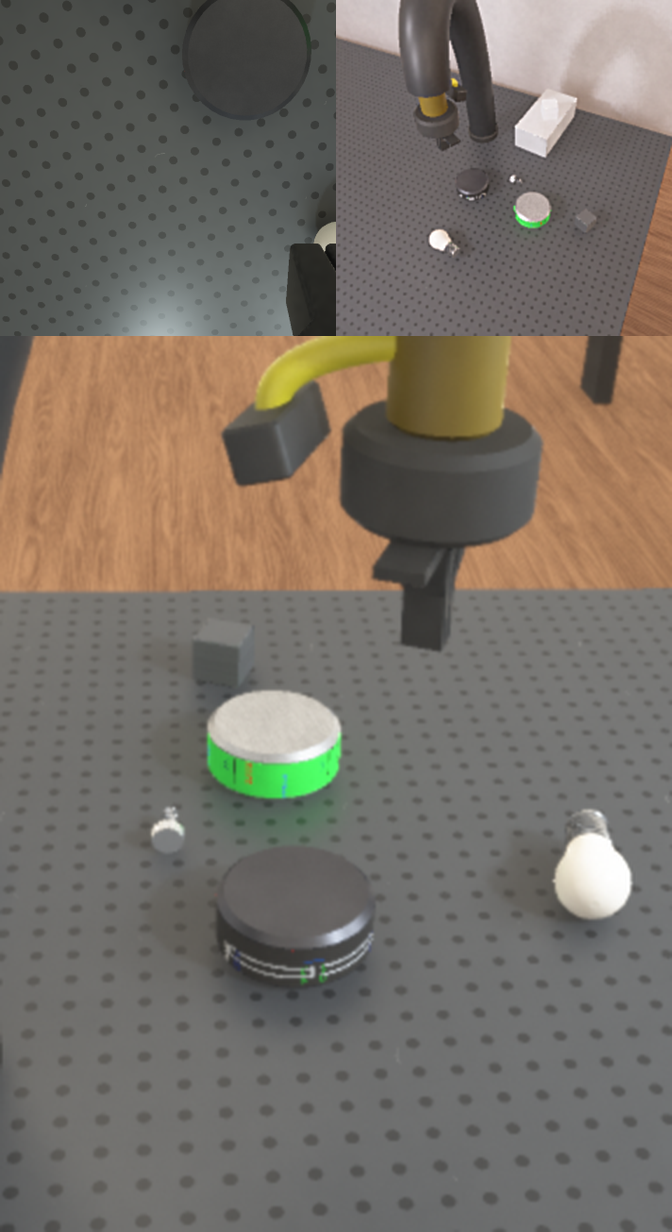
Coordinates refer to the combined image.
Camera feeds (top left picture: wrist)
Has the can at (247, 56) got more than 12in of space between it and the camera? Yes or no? No.
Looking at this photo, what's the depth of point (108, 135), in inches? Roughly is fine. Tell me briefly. I'd say 11in.
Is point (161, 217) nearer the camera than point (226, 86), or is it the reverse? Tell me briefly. Point (226, 86) is closer to the camera.
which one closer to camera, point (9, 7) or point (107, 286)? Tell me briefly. It looks like point (9, 7) is nearer.
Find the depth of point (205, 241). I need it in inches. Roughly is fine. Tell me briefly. 12in.
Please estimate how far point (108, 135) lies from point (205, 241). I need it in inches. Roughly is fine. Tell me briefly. Approximately 5in.
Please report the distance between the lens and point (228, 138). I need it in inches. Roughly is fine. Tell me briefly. Point (228, 138) sits about 11in away.
